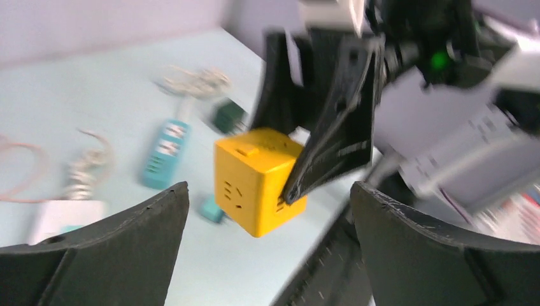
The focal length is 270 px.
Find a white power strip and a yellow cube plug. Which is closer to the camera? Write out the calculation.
White power strip: at (66, 215), depth ≈ 39.7 cm
Yellow cube plug: at (255, 155), depth ≈ 19.6 cm
Depths: 19.6 < 39.7
Closer: yellow cube plug
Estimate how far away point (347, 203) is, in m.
0.663
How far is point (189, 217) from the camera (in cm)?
49.4
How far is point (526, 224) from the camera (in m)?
0.813
